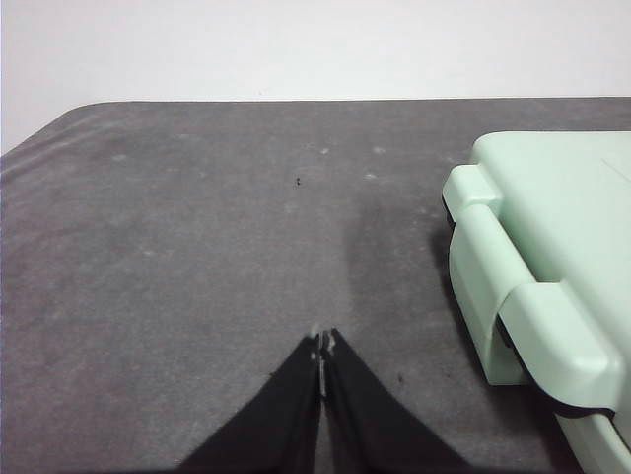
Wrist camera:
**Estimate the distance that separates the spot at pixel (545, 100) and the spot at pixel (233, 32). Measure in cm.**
47cm.

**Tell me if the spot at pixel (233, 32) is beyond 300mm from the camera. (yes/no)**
Yes.

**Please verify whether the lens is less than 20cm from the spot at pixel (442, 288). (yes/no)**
No.

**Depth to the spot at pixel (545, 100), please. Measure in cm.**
68cm.

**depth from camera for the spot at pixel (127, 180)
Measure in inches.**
18in.

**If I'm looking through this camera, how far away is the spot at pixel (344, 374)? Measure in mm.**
93mm.

